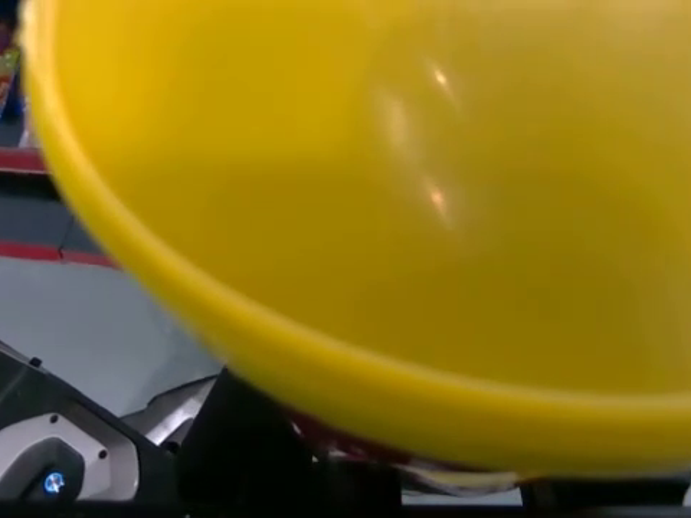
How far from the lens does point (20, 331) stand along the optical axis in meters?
1.183

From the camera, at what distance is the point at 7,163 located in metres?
0.833

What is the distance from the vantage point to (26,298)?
1216 mm

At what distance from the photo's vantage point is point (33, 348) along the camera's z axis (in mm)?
1161

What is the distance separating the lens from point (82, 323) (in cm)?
116.9

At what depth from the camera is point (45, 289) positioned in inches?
47.93

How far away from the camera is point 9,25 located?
0.861 meters

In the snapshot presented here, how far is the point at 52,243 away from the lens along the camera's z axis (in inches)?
47.50

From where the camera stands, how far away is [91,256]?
1.181 metres
